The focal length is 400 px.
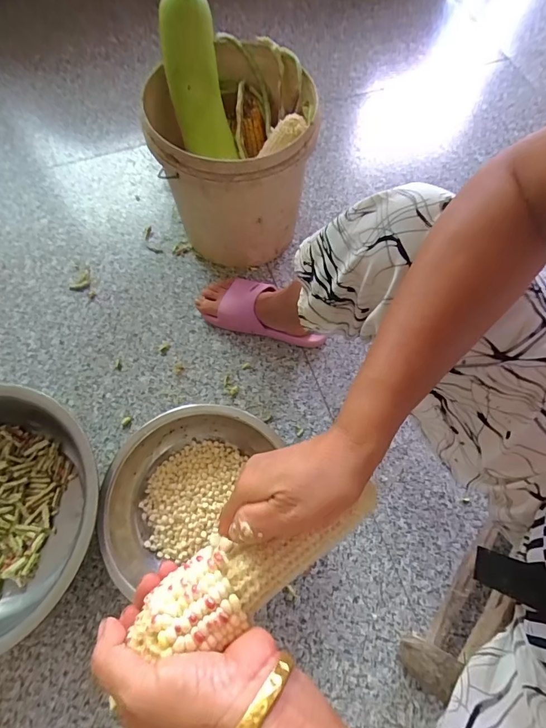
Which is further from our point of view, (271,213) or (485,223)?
(271,213)

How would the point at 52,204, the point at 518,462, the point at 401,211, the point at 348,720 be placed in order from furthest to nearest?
the point at 52,204, the point at 348,720, the point at 518,462, the point at 401,211

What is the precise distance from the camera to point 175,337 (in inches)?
28.56

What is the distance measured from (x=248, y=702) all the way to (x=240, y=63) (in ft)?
2.550

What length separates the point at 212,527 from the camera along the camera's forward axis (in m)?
0.587

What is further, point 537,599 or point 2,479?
point 2,479

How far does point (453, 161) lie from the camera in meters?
0.921

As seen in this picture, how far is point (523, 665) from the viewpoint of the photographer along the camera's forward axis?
0.346 m

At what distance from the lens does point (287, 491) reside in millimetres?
234

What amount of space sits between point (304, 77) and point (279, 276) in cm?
31.7

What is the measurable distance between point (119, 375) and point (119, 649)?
52.9 cm

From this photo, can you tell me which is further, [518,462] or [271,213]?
[271,213]

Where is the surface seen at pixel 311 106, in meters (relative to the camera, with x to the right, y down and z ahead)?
(0.056, -0.378, 0.588)

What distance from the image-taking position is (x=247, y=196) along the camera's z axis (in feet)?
1.907

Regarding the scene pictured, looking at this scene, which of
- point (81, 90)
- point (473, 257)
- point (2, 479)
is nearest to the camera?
point (473, 257)

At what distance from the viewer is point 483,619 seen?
463mm

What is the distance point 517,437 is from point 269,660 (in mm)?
274

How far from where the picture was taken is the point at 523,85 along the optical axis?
3.483 feet

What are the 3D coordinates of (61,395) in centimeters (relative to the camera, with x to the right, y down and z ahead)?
(-36.2, 5.4, 68.3)

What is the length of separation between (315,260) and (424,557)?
1.552ft

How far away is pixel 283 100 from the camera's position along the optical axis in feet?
2.125

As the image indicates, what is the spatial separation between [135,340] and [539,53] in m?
1.379

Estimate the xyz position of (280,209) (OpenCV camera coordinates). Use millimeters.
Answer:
(13, -257, 664)
